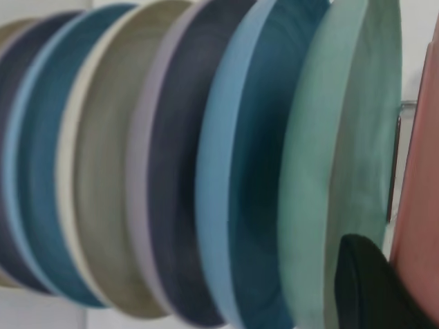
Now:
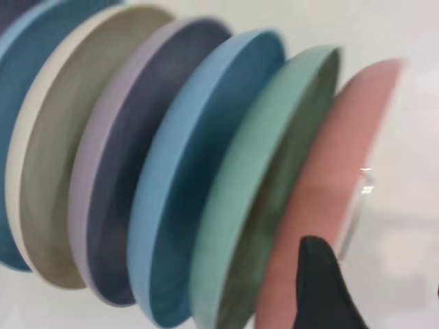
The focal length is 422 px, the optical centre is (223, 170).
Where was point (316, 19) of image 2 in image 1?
out of view
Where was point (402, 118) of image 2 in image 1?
out of view
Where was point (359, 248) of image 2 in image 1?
out of view
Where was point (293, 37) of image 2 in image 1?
out of view
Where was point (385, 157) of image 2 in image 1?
out of view
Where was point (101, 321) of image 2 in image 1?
out of view
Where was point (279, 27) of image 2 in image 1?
out of view
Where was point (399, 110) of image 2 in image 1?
out of view
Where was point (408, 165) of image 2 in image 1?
out of view
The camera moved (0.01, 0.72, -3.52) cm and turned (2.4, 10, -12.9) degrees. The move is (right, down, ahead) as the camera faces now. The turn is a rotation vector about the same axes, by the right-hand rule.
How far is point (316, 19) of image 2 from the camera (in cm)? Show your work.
In image 1: out of view, so can't triangulate
Estimated depth ≈ 37.9 cm
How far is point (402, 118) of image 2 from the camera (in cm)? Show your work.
In image 1: out of view, so can't triangulate
Estimated depth ≈ 36.2 cm
